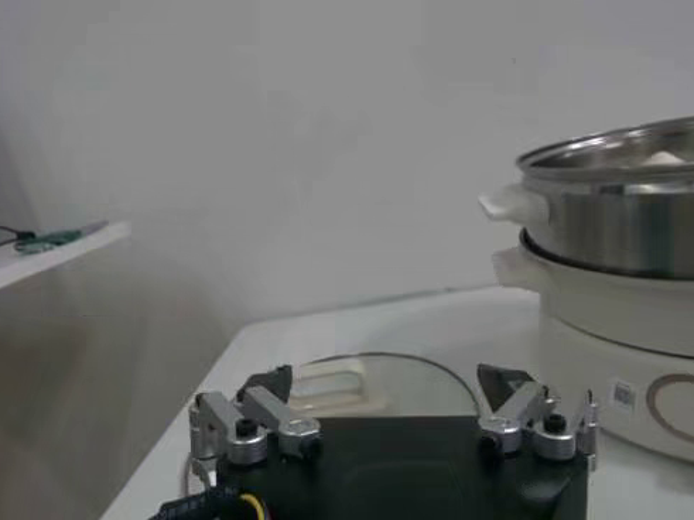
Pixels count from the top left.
**Question:** What is the distance between the camera and pixel (198, 54)? Use millimeters.
**Answer:** 685

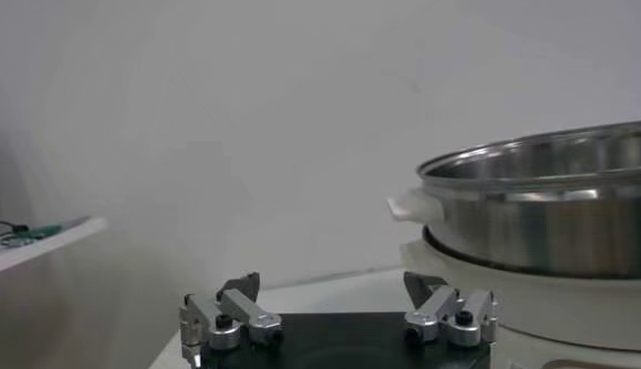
**Question:** What is the distance between the camera and pixel (630, 39)? Use millimeters.
**Answer:** 619

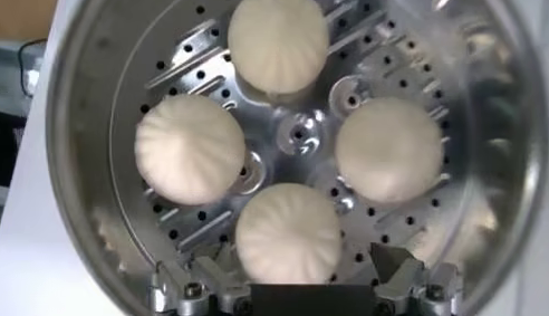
**Question:** What is the distance between the camera and pixel (462, 169)? Use millimeters.
**Answer:** 281

